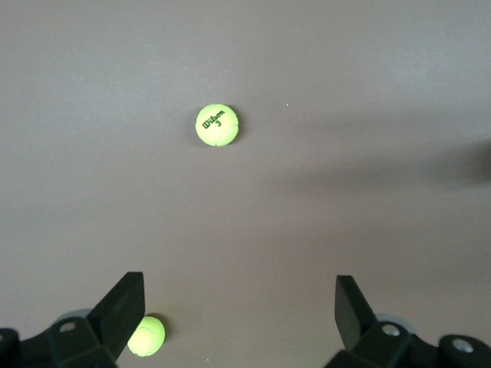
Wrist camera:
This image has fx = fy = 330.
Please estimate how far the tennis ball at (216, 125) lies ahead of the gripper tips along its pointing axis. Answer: 35.2 cm
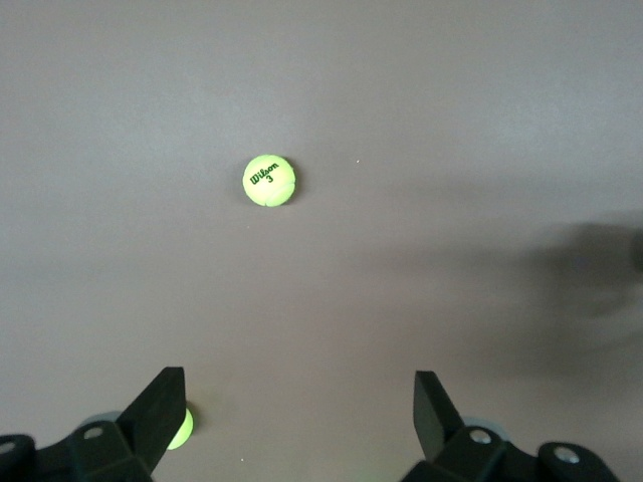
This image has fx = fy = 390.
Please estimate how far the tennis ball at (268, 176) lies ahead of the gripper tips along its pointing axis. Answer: 34.4 cm
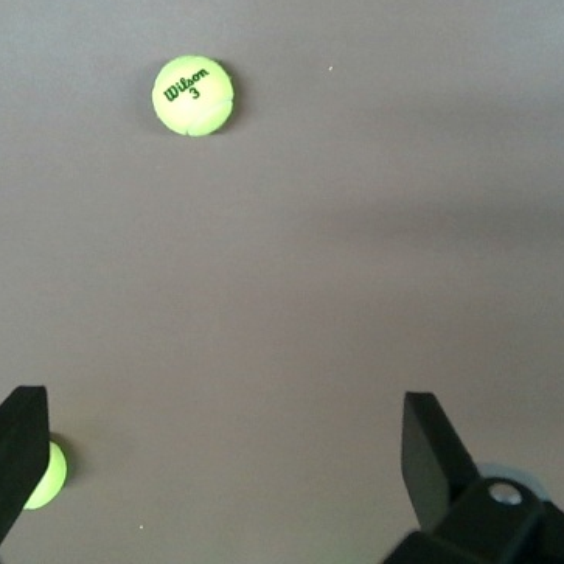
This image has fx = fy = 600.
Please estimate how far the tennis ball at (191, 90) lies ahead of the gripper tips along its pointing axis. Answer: 34.3 cm
